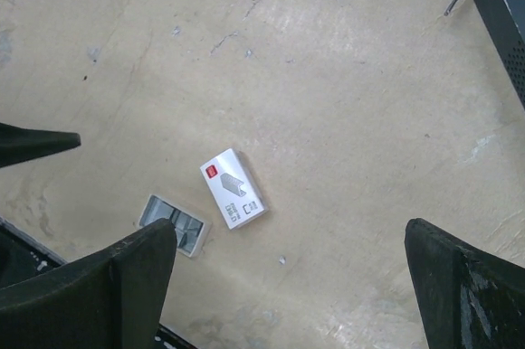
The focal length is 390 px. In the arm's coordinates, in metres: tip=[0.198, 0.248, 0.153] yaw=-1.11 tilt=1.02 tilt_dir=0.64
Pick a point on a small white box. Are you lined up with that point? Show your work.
Small white box: at (234, 191)
Where the gripper would land if lowered straight down: (346, 225)
Offset right in the picture ≈ -0.080 m
Offset up in the picture ≈ 0.025 m
Picture right, in the arm's axes = (cos(yaw), sin(yaw)) = (cos(-1.11), sin(-1.11)) = (0.445, -0.896)
Picture up, in the arm's axes = (-sin(yaw), cos(yaw)) = (0.896, 0.445)
Move = offset right × picture right + offset up × picture up = -0.080 × (0.445, -0.896) + 0.025 × (0.896, 0.445) = (-0.013, 0.083) m
New position = tip + move = (0.198, 0.248) + (-0.013, 0.083) = (0.185, 0.331) m
Distance to move = √((-0.013)² + 0.083²) = 0.084 m
Lined up (within 0.02 m)? 0.084 ≥ 0.02, so no
